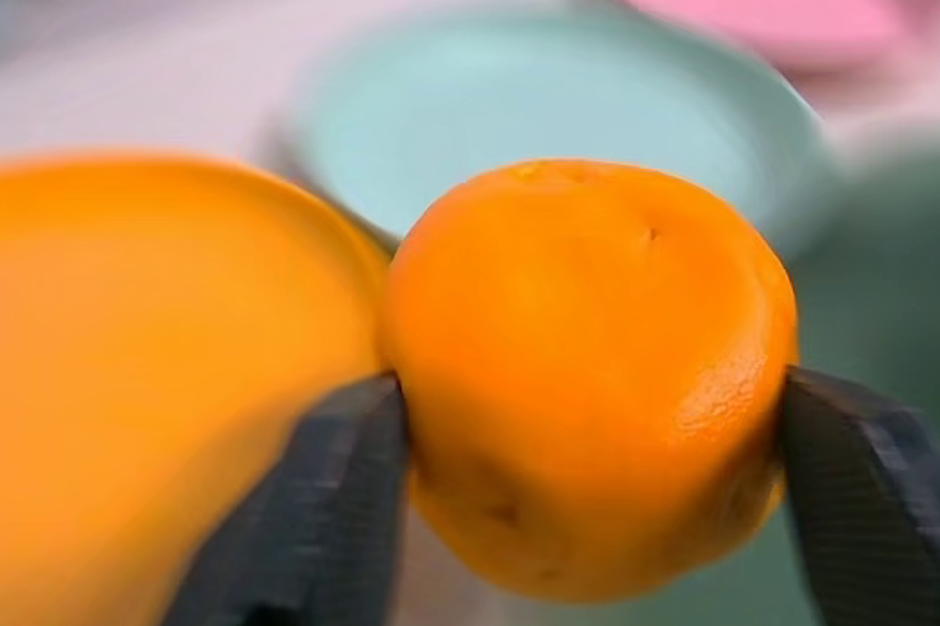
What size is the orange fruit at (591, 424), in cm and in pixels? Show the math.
True span ≈ 6.7 cm
Opposite edges: (591, 162), (591, 601)
Apparent span = 601 - 162 = 439 px
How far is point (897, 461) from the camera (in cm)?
7.1
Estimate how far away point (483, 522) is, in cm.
9.7
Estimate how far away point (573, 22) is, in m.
0.345
